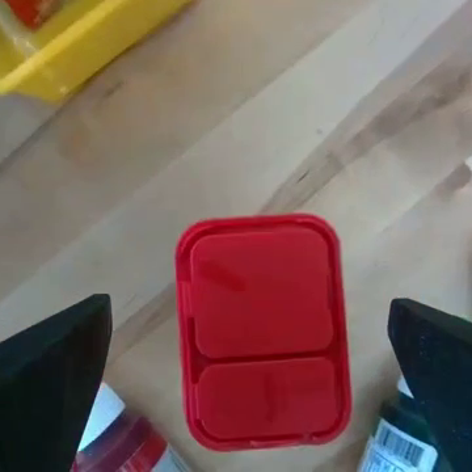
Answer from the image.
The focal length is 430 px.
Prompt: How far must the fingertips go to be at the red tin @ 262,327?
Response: The red tin @ 262,327 is 0.9 centimetres away.

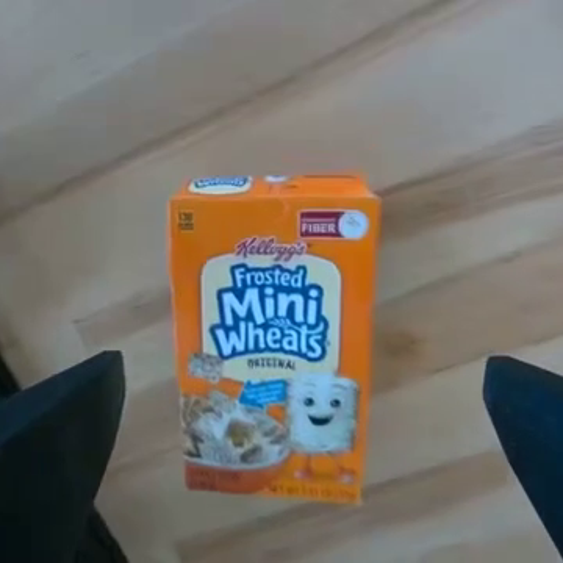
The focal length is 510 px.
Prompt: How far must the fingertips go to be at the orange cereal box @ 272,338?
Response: The orange cereal box @ 272,338 is 7.1 centimetres away.

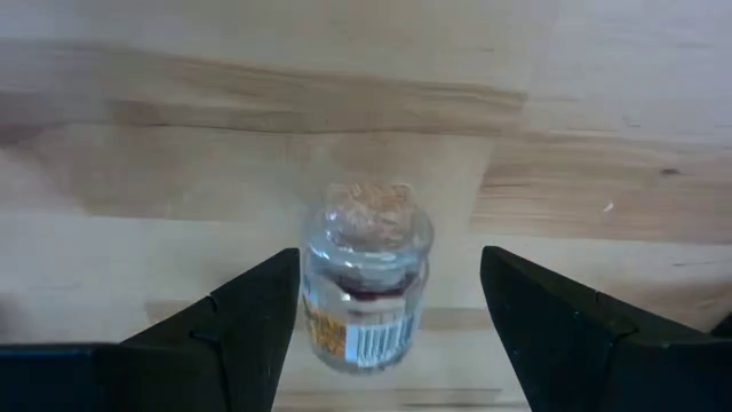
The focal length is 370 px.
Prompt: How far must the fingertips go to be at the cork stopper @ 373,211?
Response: The cork stopper @ 373,211 is 1.8 centimetres away.

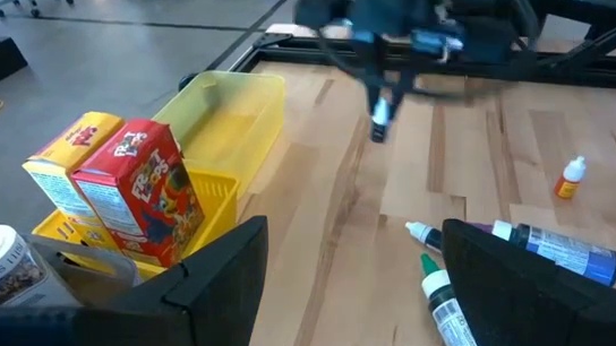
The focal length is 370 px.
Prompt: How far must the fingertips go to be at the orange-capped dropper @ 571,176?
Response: The orange-capped dropper @ 571,176 is 35.8 centimetres away.

